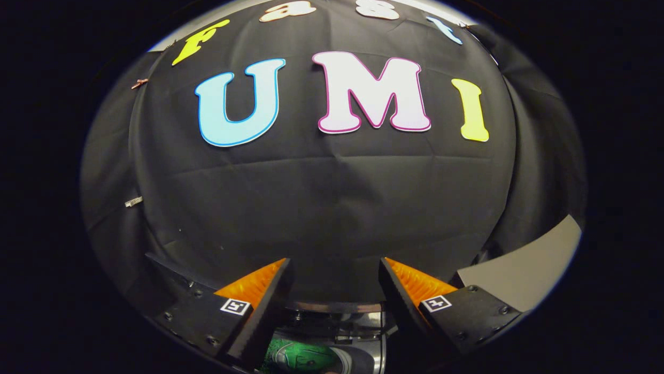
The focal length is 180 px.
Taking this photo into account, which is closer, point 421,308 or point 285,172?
point 421,308

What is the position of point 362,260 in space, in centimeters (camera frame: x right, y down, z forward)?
(10.4, 28.5, 54.1)

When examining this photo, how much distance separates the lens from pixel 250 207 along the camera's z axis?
18.91 inches

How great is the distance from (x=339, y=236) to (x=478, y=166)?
1.919 feet

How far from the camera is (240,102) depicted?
1.301 ft

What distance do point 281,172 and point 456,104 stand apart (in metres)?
0.64

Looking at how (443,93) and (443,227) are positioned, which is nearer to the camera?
(443,93)

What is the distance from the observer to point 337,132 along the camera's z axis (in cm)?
44.0

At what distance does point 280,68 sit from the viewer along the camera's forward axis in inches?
14.83

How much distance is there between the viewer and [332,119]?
43.0 cm

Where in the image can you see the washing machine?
[337, 325]

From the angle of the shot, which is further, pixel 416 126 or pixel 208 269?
pixel 208 269

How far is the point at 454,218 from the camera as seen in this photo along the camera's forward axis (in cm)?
52.3

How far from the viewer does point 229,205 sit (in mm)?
475

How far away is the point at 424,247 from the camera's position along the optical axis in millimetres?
543

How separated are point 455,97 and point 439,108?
116 mm

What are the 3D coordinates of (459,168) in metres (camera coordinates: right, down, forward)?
(0.434, -0.076, 0.481)

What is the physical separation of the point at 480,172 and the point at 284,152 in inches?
27.02
